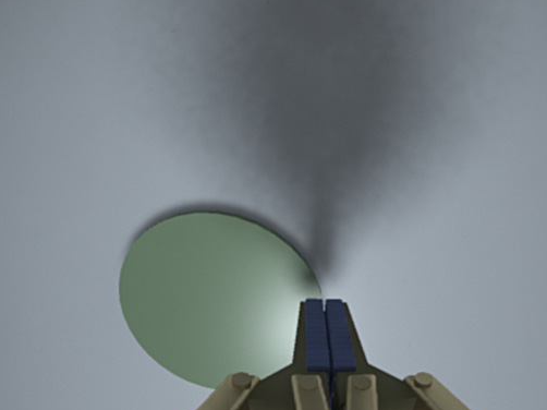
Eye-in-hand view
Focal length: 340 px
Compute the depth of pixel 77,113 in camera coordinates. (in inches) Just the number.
4.9
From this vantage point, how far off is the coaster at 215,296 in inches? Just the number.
5.3
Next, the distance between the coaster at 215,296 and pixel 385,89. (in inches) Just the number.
4.1
